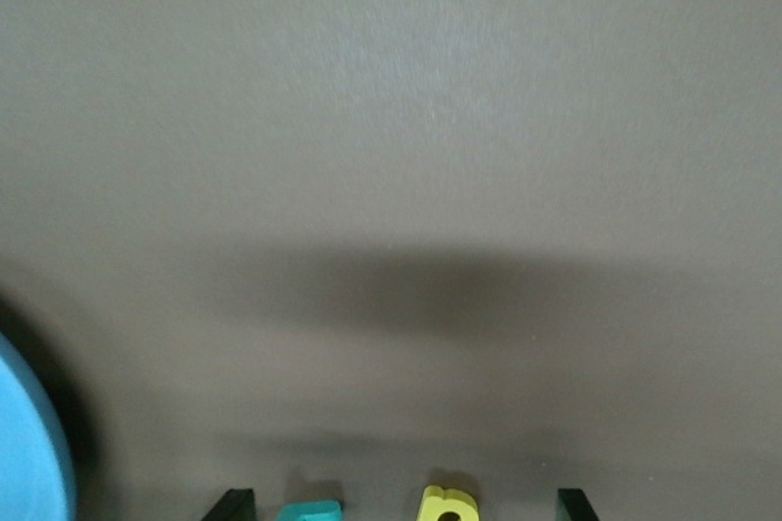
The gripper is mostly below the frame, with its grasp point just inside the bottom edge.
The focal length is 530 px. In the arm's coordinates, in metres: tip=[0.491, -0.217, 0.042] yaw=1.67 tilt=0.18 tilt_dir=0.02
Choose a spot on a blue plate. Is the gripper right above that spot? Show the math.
Blue plate: pixel (27, 487)
Where the gripper would land: (415, 422)
Offset right in the image ≈ -0.160 m
Offset up in the image ≈ -0.024 m
Image right, in the arm's axes = (cos(yaw), sin(yaw)) = (cos(1.67), sin(1.67)) = (-0.099, 0.995)
Image up, in the arm's axes = (-sin(yaw), cos(yaw)) = (-0.995, -0.099)
Move = offset right · image right + offset up · image up = -0.160 · (-0.099, 0.995) + (-0.024) · (-0.995, -0.099) = (0.040, -0.157) m
Goal = tip + move = (0.491, -0.217) + (0.040, -0.157) = (0.531, -0.374) m
Distance to move = √(0.040² + (-0.157)²) = 0.162 m
Lined up (within 0.02 m)? 0.162 ≥ 0.02, so no
